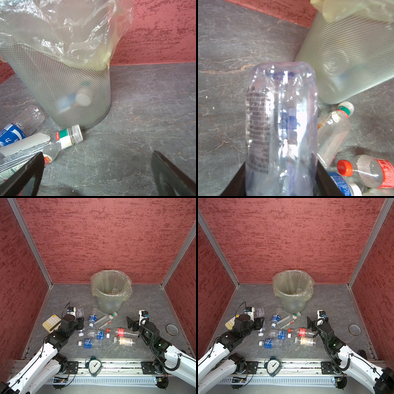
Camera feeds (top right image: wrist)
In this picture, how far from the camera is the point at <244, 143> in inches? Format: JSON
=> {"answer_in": 8.7}
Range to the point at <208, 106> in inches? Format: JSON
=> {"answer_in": 8.6}
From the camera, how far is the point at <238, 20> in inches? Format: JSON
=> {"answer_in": 14.1}
